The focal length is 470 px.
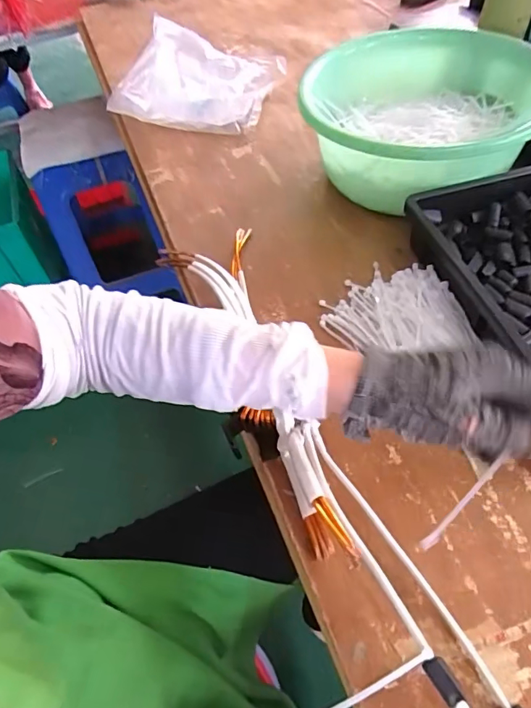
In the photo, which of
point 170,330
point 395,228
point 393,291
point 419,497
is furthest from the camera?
point 395,228

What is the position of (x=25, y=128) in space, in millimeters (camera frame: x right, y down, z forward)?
(-618, -567, 1296)

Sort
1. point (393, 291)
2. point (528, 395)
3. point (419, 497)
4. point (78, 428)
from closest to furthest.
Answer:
point (528, 395), point (419, 497), point (393, 291), point (78, 428)

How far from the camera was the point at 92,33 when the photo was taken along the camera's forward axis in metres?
1.139

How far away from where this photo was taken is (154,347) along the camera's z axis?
327mm

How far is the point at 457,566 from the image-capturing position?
36.1cm

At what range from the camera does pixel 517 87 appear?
68.1cm

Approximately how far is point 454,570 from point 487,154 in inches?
17.19

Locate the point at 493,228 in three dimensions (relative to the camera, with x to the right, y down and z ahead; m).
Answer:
(0.268, -0.141, 0.578)

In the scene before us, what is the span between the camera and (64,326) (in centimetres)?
31.9

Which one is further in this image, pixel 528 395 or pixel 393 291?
pixel 393 291

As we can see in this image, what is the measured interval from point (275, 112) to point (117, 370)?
676 millimetres

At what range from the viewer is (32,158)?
121.6 centimetres

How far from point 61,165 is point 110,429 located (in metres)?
0.664

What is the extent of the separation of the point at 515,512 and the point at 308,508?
6.95 inches

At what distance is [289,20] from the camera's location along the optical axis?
112.3cm

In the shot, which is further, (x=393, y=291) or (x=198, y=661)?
(x=393, y=291)

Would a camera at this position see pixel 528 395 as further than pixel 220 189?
No

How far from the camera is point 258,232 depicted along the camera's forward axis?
0.659 metres

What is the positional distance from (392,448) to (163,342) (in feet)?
0.781

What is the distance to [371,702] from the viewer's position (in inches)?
12.06

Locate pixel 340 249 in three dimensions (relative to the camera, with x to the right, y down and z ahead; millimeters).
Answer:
(97, -128, 629)

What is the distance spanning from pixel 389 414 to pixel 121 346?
187 mm
